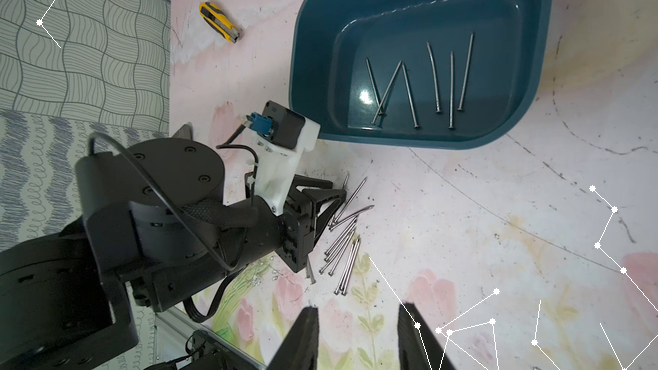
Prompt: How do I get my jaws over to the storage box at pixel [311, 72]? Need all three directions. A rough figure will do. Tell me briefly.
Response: I'd say 59 millimetres left, 55 millimetres up and 276 millimetres forward.

